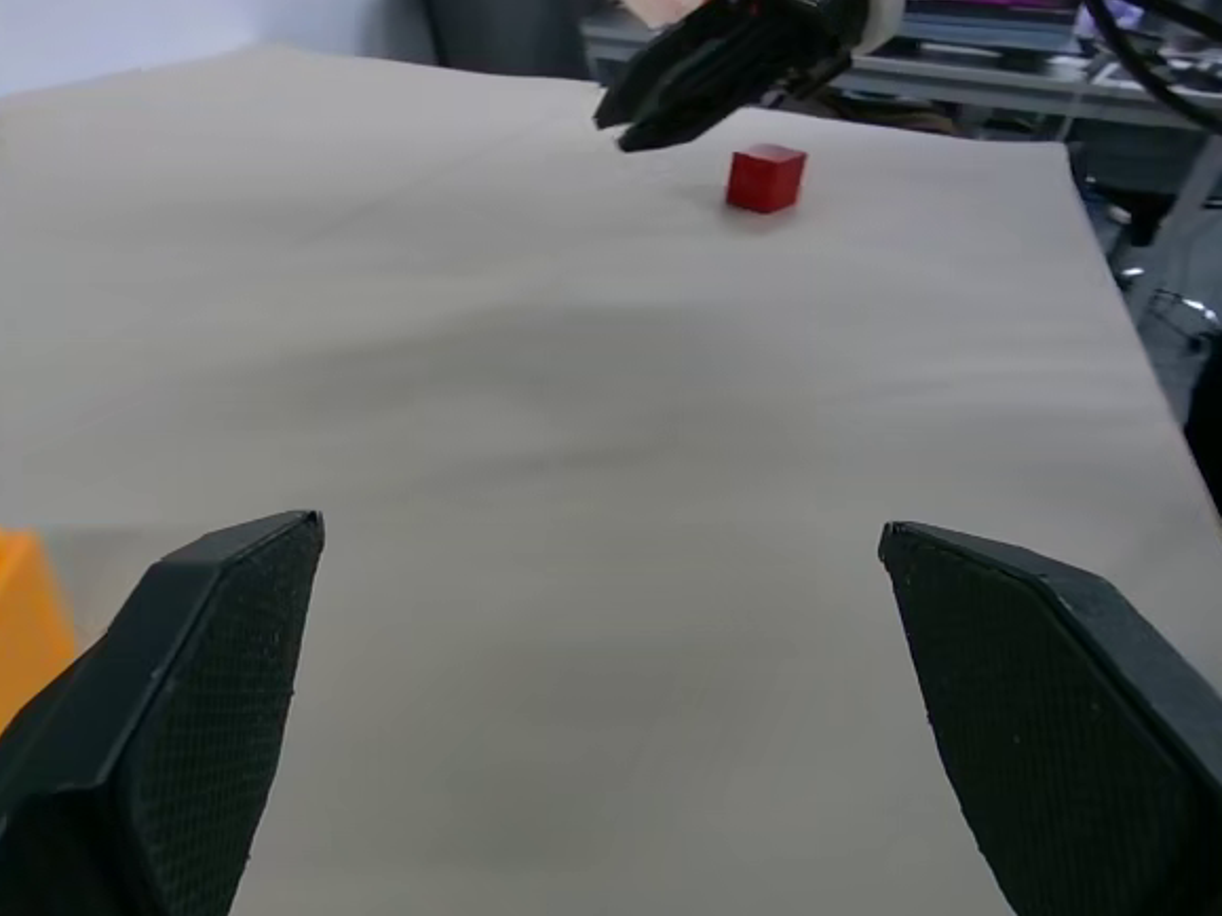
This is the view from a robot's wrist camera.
the small red cube at pixel [762, 178] measured width = 4.5 cm
